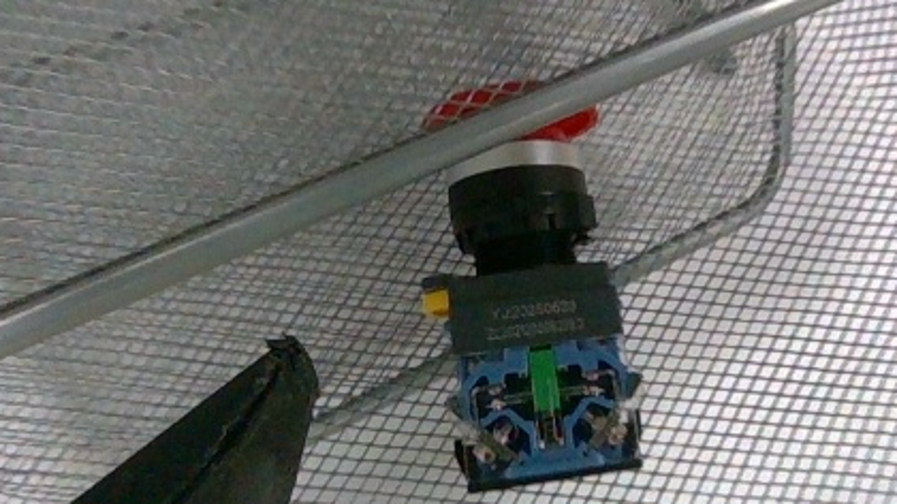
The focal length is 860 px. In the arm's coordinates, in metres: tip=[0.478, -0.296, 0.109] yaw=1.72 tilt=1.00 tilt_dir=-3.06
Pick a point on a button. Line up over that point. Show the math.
Button: pixel (530, 353)
Where the gripper would land: (571, 444)
Gap right in the image ≈ -0.009 m
Gap up in the image ≈ 0.016 m
Image right, in the arm's axes = (cos(yaw), sin(yaw)) = (cos(1.72), sin(1.72)) = (-0.149, 0.989)
Image up, in the arm's axes = (-sin(yaw), cos(yaw)) = (-0.989, -0.149)
Move = gap right × image right + gap up × image up = -0.009 × (-0.149, 0.989) + 0.016 × (-0.989, -0.149) = (-0.014, -0.011) m
New position = tip + move = (0.478, -0.296) + (-0.014, -0.011) = (0.464, -0.307) m
Length of the move = √((-0.014)² + (-0.011)²) = 0.018 m
Lined up already (within 0.02 m)? 0.018 < 0.02, so yes
